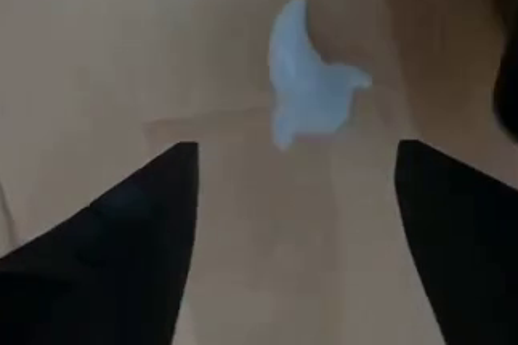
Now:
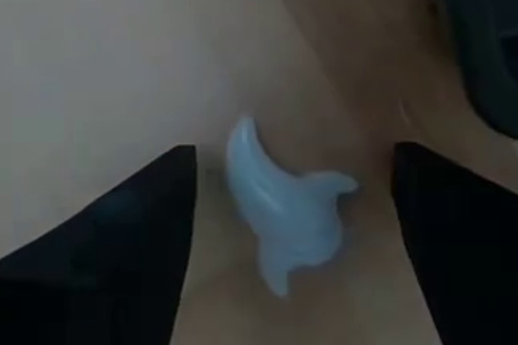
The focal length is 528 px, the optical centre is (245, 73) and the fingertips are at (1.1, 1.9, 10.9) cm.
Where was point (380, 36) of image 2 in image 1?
out of view
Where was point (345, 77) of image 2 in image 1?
out of view
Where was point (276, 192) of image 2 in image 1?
[305, 67]
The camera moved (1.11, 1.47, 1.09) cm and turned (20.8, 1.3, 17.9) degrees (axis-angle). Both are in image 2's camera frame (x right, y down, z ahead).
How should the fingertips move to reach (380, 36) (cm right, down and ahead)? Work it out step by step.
In image 1: out of view, so can't triangulate
Depth by eye ≈ 11.1 cm
Right of the camera = (x − centre x) × depth ÷ focal length = (380 − 245) × 11.1 ÷ 528 = 2.8 cm
Down from the camera = (y − centre y) × depth ÷ focal length = (36 − 73) × 11.1 ÷ 528 = -0.8 cm
Offset = (right, down, depth) − fingertips = (2.8, -0.8, 11.1) − (1.1, 1.9, 10.9) = (1.7, -2.7, 0.2) cm
Would closing now pinch that exact spot? no
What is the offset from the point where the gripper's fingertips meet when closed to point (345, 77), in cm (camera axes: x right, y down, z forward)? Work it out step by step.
In image 1: out of view, so can't triangulate
Depth by eye ≈ 11.1 cm
Right of the camera = (x − centre x) × depth ÷ focal length = (345 − 245) × 11.1 ÷ 528 = 2.1 cm
Down from the camera = (y − centre y) × depth ÷ focal length = (77 − 73) × 11.1 ÷ 528 = 0.1 cm
Offset = (right, down, depth) − fingertips = (2.1, 0.1, 11.1) − (1.1, 1.9, 10.9) = (1.0, -1.8, 0.2) cm
Would closing now pinch that exact spot? maybe
